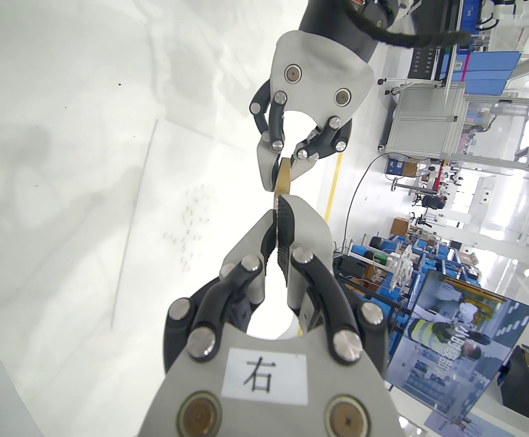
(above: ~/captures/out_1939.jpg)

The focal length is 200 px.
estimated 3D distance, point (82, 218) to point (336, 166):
7.5 feet
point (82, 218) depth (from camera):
0.7 feet
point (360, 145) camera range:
8.3 feet
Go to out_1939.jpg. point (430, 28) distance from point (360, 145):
5.2 feet
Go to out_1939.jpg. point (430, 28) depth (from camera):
6.9 feet
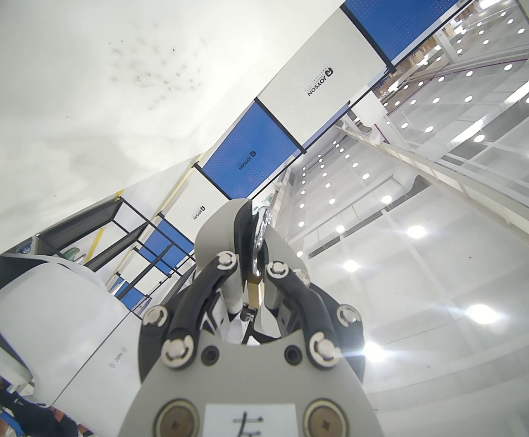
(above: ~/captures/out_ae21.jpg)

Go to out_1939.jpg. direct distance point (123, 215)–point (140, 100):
0.5 feet
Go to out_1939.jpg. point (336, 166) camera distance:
7.3 feet
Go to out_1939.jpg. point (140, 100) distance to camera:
0.7 feet
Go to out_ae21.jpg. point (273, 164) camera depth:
10.8 feet
